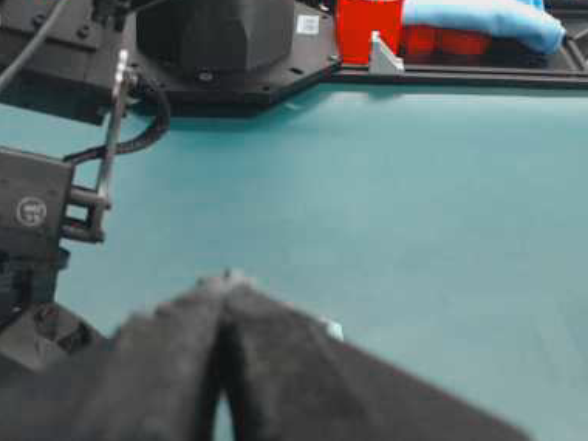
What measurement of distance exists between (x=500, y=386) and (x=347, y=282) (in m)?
0.110

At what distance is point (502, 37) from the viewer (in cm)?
87.0

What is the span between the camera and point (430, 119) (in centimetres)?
75.9

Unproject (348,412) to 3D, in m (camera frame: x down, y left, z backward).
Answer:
(0.015, -0.004, -0.075)

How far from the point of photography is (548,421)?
513mm

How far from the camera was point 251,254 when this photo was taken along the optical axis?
0.604 meters

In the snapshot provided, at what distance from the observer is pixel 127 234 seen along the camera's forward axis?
60.7 centimetres

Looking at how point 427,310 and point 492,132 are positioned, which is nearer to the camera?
point 427,310

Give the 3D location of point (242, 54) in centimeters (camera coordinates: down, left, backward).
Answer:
(-12.5, 3.9, -75.1)

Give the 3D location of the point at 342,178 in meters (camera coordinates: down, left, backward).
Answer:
(-0.028, -0.033, -0.680)

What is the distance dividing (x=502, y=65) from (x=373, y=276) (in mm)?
323

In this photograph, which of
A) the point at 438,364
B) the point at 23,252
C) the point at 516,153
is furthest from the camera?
the point at 516,153

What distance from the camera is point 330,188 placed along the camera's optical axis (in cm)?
66.9

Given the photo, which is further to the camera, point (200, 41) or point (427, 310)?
point (200, 41)

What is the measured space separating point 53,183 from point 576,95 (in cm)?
57.4

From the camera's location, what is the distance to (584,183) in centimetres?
70.1

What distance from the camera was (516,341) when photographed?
22.03 inches

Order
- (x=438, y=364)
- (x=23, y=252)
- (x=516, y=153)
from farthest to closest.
1. (x=516, y=153)
2. (x=438, y=364)
3. (x=23, y=252)

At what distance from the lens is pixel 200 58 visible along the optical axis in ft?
2.455

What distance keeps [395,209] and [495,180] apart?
0.086m

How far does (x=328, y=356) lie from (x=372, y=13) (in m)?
0.738

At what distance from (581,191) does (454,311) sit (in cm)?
17.3

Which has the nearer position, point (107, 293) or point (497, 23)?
point (107, 293)
